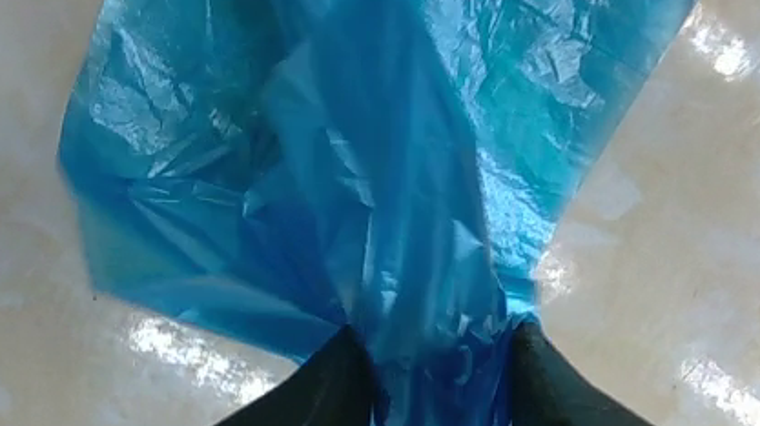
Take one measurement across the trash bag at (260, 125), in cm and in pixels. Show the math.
Actual span ≈ 11.3 cm
Opposite edges: (81, 70), (556, 218)
Apparent span = √((556 − 81)² + (218 − 70)²) = 498 px
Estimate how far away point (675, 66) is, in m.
0.17
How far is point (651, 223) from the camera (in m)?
0.18
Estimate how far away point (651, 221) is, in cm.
18.4
